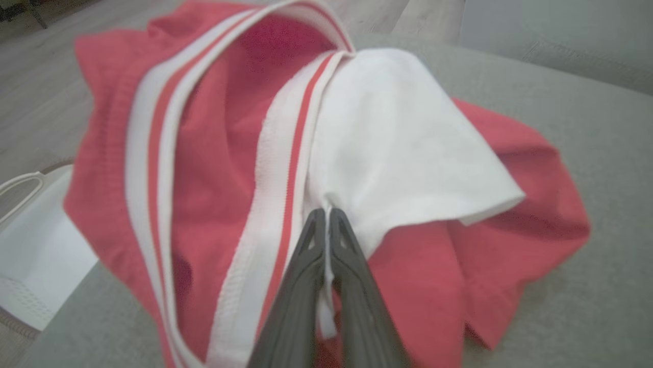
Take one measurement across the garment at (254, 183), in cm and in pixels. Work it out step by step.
Real size ≈ 18.3 cm
Opposite edges: (71, 185), (572, 182)
Size in the image = √((572 − 71)² + (185 − 182)²) = 501 px
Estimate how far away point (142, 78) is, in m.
0.083
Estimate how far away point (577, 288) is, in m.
0.098
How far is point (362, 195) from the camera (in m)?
0.094
